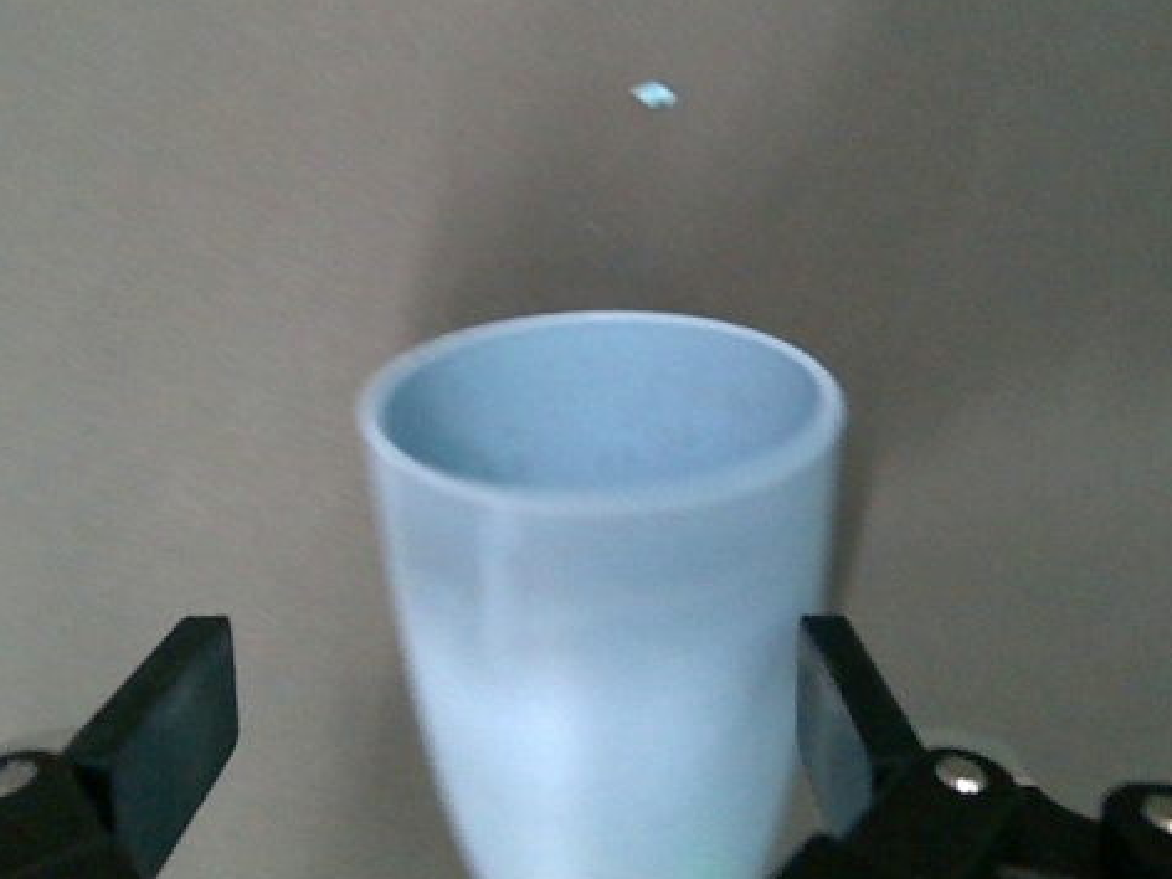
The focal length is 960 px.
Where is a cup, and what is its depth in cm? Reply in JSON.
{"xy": [634, 624], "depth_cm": 13.9}
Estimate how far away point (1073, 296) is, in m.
0.20
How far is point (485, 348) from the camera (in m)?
0.18
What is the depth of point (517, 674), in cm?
14.3
